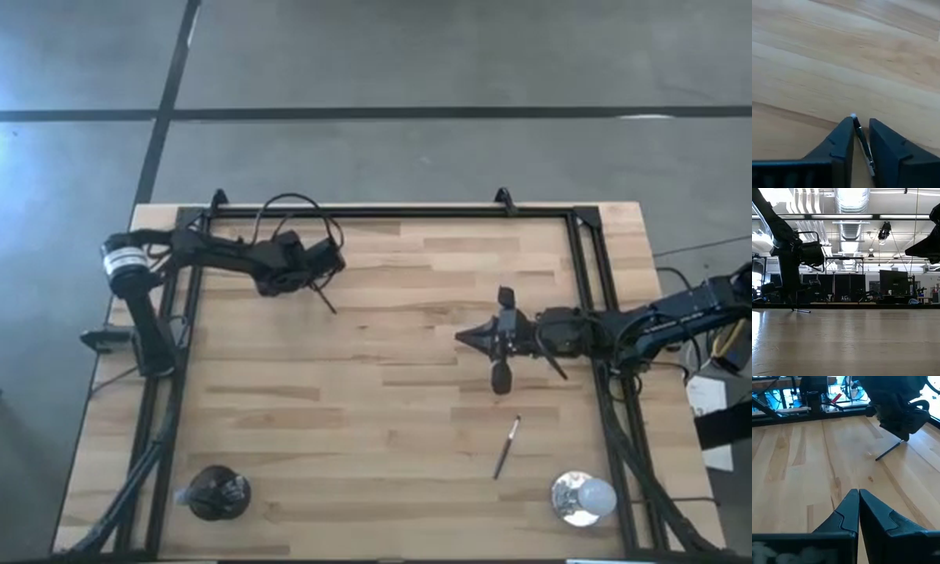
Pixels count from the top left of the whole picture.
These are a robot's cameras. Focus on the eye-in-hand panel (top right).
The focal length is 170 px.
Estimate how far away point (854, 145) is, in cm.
9.0
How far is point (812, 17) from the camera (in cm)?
10.6
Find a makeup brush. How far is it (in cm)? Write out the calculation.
Location: (863, 143)
Endpoints: (853, 113), (875, 175)
Size in pixels = √((875 - 853)² + (175 - 113)²) = 66 px
Physical size ≈ 3.5 cm
Depth = focal length × physical size / size in pixels = 170 × 3.5 / 66 = 9.0 cm
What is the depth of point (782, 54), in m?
0.096
